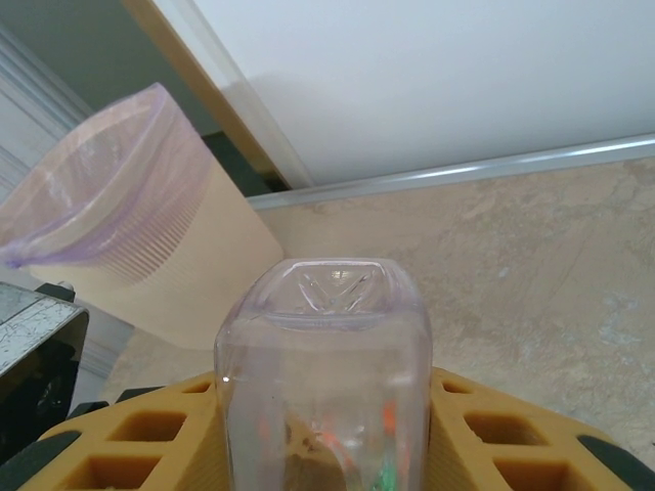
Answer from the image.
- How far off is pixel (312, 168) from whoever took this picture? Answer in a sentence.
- Pixel (312, 168) lies at roughly 0.805 meters from the camera.
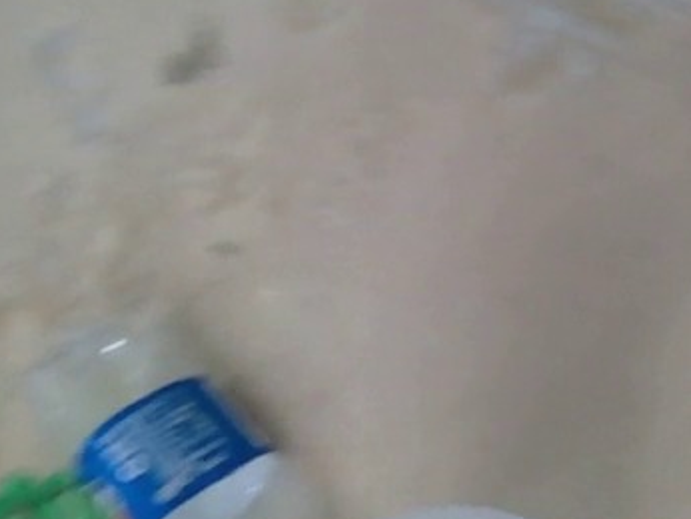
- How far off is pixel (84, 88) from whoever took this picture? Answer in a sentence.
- Pixel (84, 88) lies at roughly 0.359 meters from the camera.
